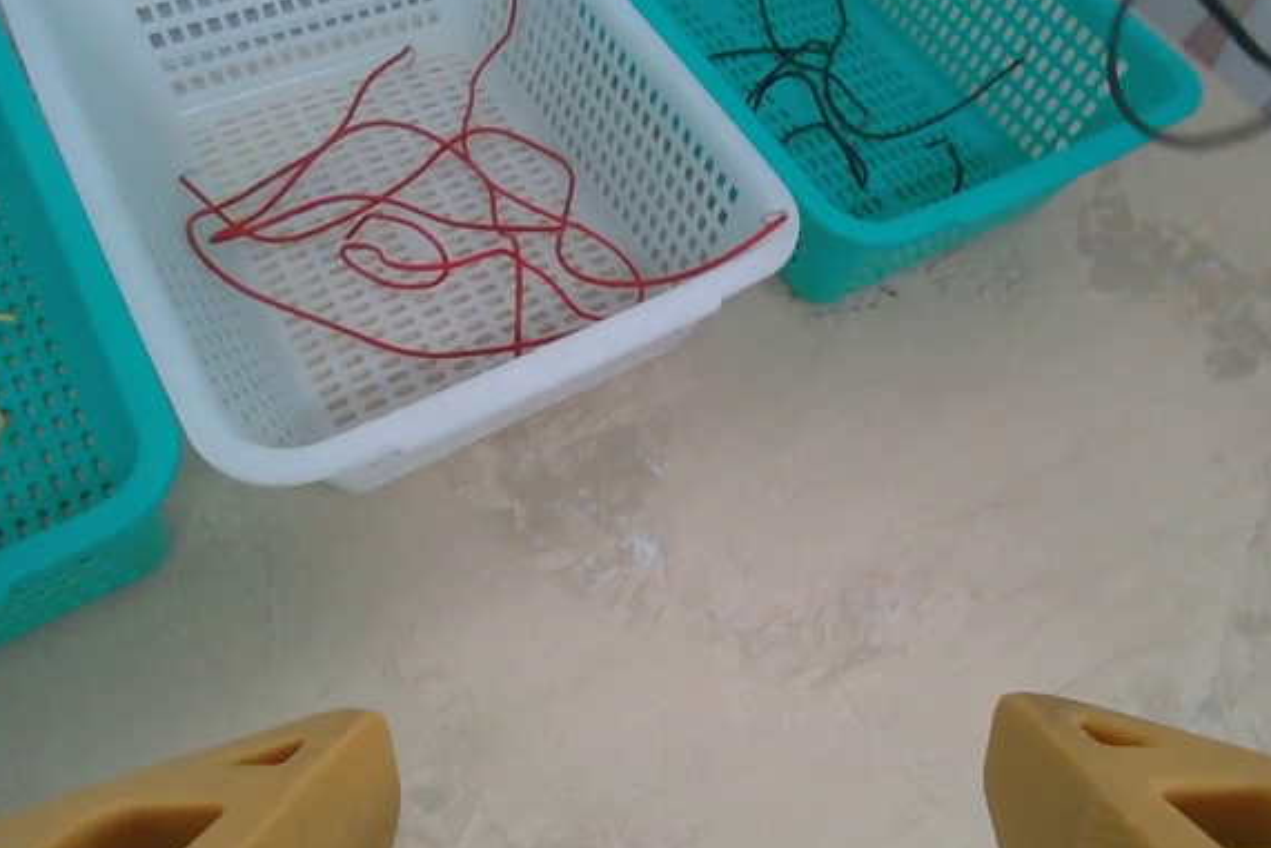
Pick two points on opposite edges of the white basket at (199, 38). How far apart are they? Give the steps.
Actual span: about 26.9 cm
Edge pixels: (110, 260), (639, 15)
Span in the image = sqrt((639 - 110)^2 + (260 - 15)^2) = 583 px
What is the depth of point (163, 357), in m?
0.315
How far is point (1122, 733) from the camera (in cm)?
8.0
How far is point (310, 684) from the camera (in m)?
0.366
